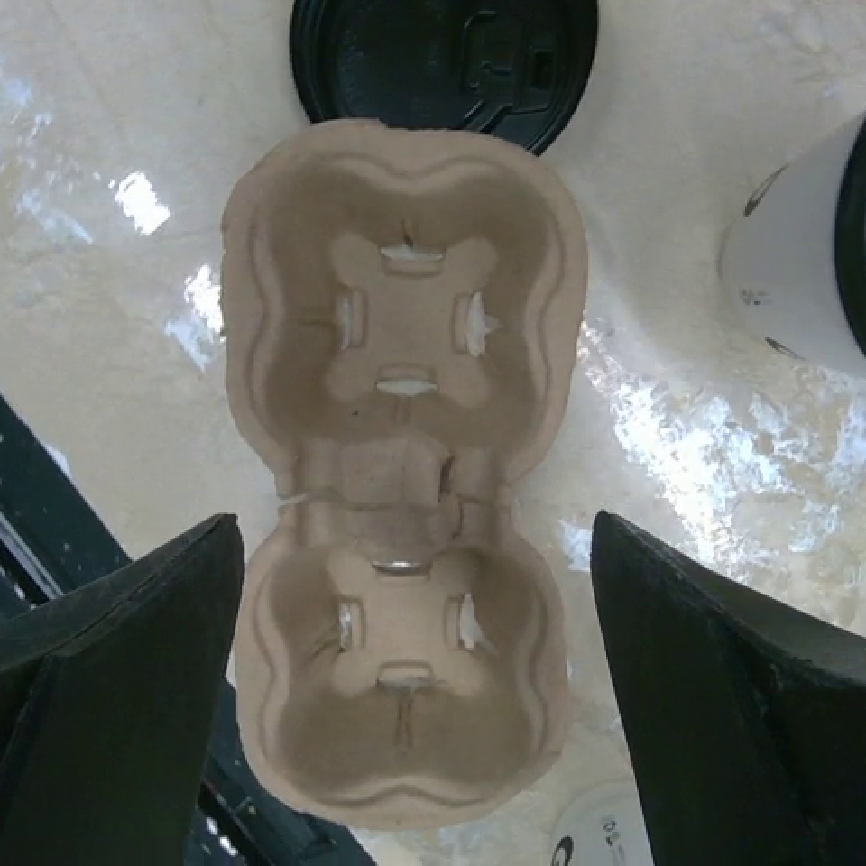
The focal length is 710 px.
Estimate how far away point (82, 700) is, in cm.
7.8
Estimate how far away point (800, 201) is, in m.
0.167
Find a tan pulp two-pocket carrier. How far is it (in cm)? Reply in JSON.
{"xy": [399, 361], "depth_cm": 24.9}
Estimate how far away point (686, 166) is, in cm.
23.6
